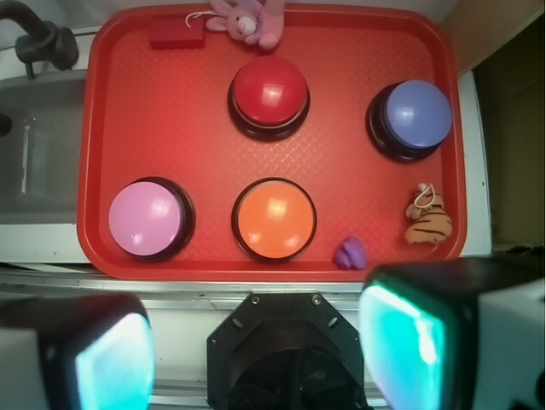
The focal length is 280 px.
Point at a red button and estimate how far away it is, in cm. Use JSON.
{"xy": [269, 91], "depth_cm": 26.9}
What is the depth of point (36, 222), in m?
0.29
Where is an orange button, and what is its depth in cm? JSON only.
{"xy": [275, 218], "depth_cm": 25.9}
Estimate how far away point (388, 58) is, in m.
0.31
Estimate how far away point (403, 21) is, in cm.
30.5
